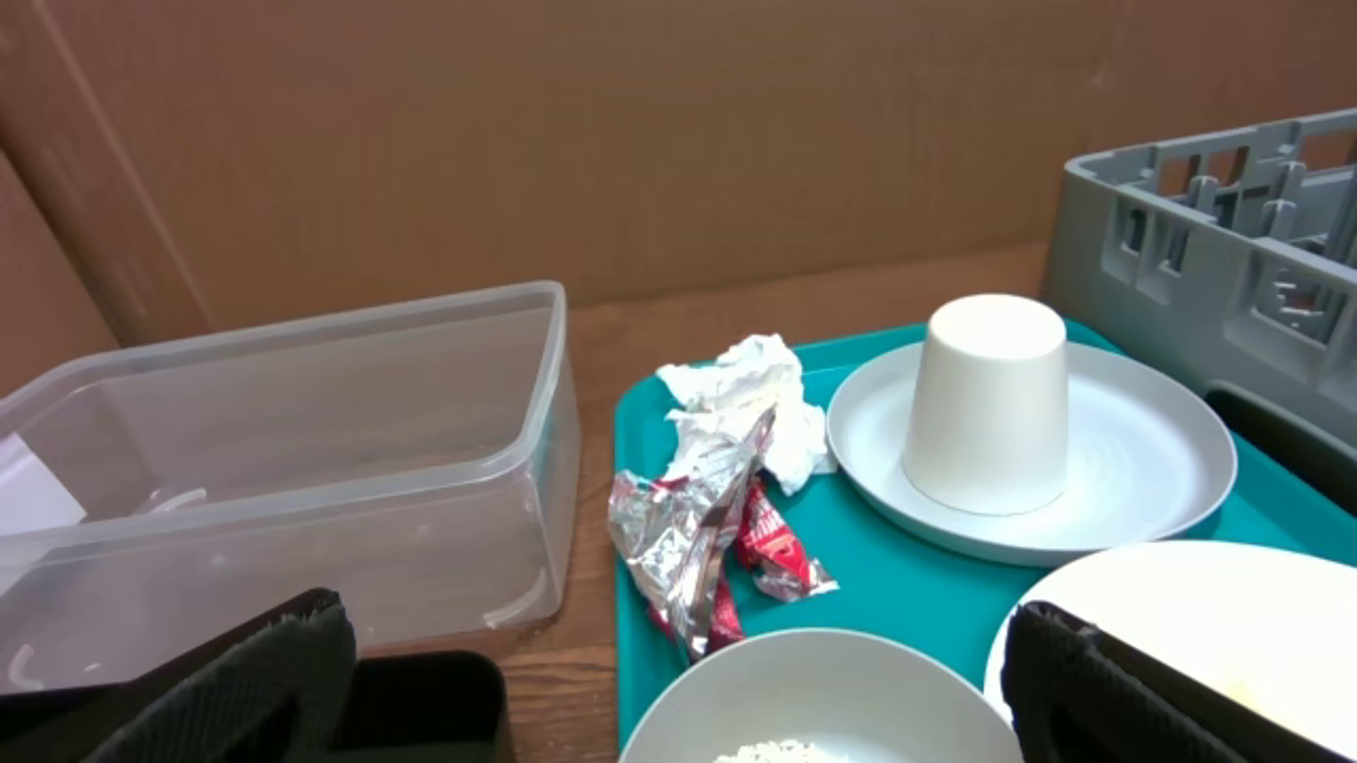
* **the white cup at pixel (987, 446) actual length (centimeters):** 10.2
